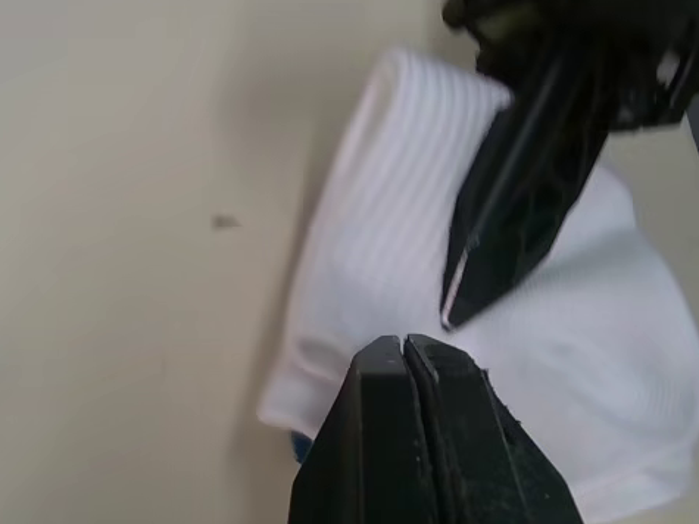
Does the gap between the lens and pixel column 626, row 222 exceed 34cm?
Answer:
No
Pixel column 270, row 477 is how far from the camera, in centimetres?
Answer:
12.1
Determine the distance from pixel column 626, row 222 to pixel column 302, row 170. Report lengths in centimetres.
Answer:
9.3
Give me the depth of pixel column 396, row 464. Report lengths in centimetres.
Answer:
6.2
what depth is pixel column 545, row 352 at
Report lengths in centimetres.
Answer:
12.6
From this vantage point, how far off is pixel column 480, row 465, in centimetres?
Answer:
6.1
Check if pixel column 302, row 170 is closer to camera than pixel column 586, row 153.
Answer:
No
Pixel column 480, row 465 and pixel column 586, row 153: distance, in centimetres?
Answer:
10.1
